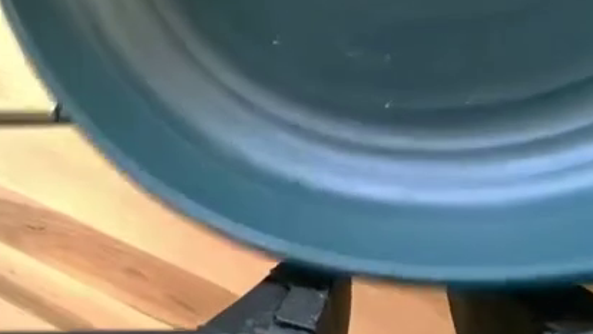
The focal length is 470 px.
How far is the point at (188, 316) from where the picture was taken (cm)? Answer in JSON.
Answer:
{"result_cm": 33.8}
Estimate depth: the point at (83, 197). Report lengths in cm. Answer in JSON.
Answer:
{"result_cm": 36.6}
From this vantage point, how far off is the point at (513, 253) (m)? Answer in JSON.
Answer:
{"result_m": 0.073}
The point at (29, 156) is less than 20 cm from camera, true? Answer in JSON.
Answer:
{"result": false}
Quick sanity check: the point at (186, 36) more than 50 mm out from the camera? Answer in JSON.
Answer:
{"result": true}
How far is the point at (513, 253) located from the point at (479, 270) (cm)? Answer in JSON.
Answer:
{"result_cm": 0.6}
